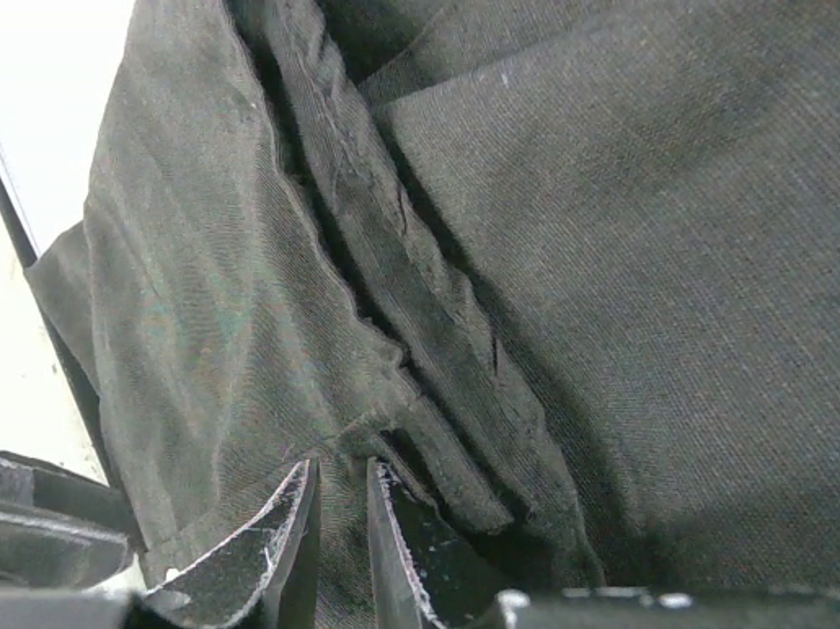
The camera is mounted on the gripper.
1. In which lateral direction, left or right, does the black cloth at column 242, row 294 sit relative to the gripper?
Left.
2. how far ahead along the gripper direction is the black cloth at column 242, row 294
5 centimetres.
